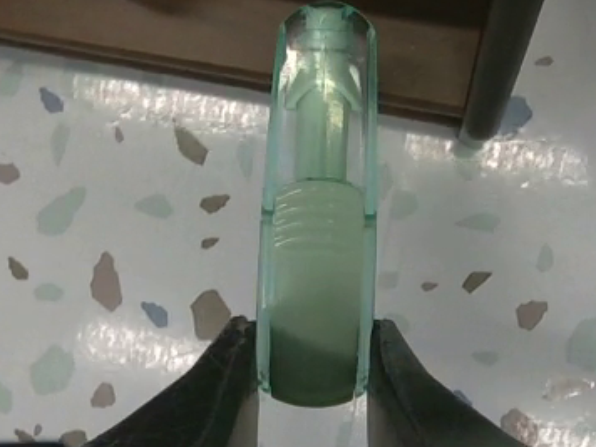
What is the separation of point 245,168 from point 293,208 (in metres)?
0.088

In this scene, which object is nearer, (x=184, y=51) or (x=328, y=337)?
(x=328, y=337)

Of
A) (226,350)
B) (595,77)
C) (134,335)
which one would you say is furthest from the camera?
(134,335)

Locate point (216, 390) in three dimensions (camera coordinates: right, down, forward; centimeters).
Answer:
(-1.2, 2.6, 10.0)

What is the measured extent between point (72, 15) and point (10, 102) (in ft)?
0.232

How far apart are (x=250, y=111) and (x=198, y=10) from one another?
50mm

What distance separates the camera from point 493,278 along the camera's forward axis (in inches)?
8.33

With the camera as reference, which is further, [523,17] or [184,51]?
[184,51]

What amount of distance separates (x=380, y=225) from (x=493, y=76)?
0.084m

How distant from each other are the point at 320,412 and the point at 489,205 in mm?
91

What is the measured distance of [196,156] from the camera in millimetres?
230

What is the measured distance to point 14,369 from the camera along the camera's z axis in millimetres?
248

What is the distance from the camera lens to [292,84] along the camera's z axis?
0.142 meters

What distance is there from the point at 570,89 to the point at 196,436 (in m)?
0.171

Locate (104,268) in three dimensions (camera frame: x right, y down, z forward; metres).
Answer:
(-0.070, 0.016, 0.239)

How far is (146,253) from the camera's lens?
23.5 centimetres

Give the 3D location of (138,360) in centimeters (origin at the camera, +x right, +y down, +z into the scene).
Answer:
(-5.8, 5.0, 23.8)

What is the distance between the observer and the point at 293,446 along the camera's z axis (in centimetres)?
22.7

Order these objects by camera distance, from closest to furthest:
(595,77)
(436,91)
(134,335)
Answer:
(436,91) < (595,77) < (134,335)

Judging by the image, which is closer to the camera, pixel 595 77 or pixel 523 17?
pixel 523 17

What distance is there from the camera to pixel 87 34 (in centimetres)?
18.8

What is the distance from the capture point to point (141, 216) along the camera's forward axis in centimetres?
23.5

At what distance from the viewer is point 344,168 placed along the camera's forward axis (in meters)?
0.141
